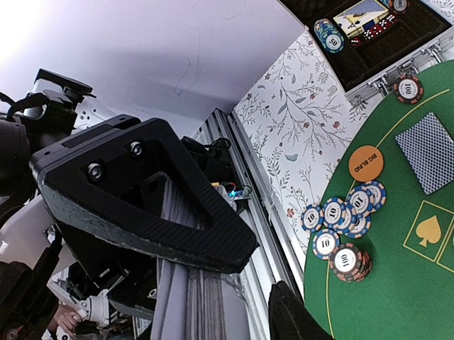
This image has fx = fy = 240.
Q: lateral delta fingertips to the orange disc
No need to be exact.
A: 18 cm right.
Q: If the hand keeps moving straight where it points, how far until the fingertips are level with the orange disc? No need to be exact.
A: 19 cm.
